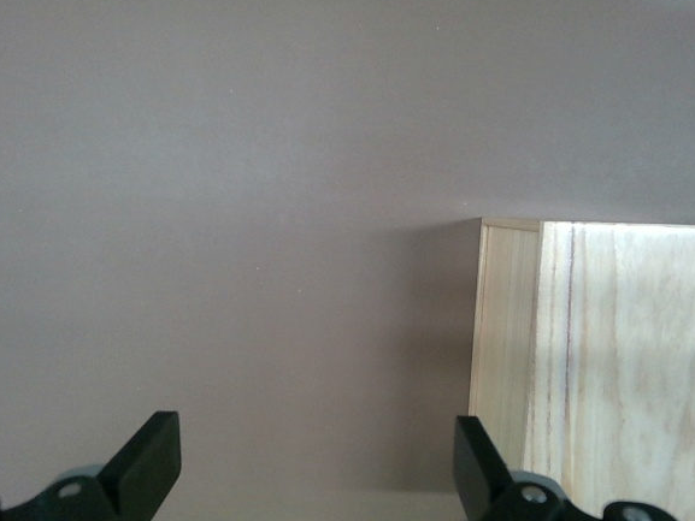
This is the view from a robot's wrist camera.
Give me the range from the camera to the spot at (264,299). In centimetres, please. Tell me briefly.
Approximately 66.5 cm.

How far from the camera would you say the spot at (169,67) is (centimetres)? Tell me briefly.
Maybe 63.6 cm.

Range to the spot at (589,42) (centimetres)? Tell me briefly.
Depth: 62.6 cm.

What depth would a depth sensor at the camera report for the spot at (386,34) (centimetres)? Tell me briefly.
62.8 cm or so.

Can you tell how far the spot at (377,481) is from the camera (centimetres)? Tell me briefly.
Around 68.9 cm.

What's the distance to the spot at (608,33) from the camera position (centimetres)? Tell me briefly.
Maybe 62.4 cm.

